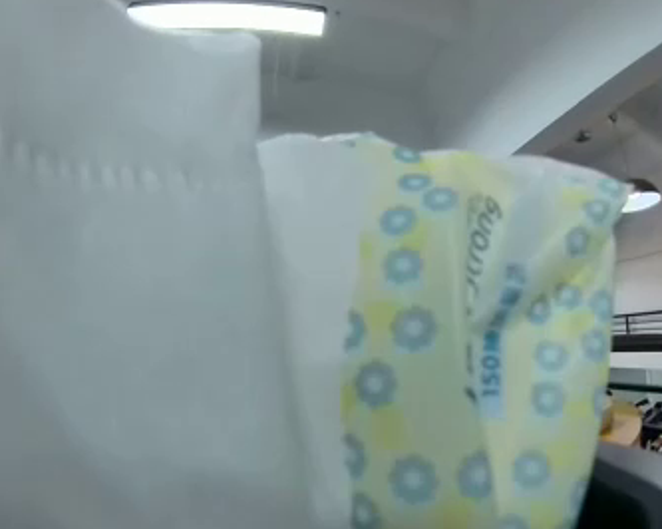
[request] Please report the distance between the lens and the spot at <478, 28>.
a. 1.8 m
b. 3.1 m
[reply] a
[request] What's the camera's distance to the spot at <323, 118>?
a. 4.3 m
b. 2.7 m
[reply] b
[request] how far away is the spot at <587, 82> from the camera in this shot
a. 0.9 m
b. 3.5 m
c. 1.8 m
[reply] a
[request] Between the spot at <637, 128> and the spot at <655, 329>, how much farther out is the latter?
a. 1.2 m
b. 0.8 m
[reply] a
